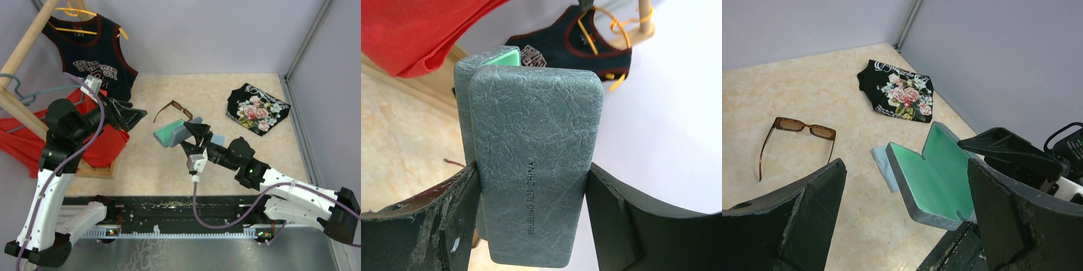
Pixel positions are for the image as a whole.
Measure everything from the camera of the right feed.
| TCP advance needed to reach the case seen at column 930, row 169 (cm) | 9.8 |
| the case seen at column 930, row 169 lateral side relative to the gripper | right |
